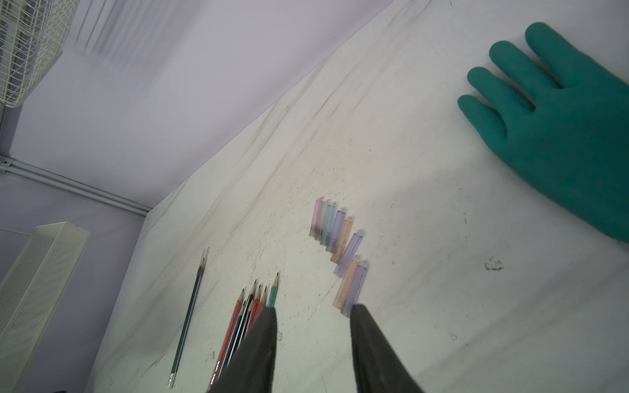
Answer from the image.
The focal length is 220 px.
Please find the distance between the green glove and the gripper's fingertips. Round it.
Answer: I'd put it at 21 cm.
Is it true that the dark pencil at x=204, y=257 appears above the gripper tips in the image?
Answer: Yes.
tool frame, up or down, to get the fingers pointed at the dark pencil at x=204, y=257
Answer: Go down.
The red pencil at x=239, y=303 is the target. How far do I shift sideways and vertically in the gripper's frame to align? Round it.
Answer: It's 10 cm to the left and 18 cm down in the gripper's frame.
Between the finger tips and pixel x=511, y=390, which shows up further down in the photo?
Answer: Pixel x=511, y=390 is further down in the photo.
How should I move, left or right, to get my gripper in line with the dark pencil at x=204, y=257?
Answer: Left, no doubt.
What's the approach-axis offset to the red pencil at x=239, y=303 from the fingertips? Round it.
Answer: Roughly 15 cm ahead of the tips.
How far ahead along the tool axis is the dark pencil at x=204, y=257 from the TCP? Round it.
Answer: Something like 27 cm.
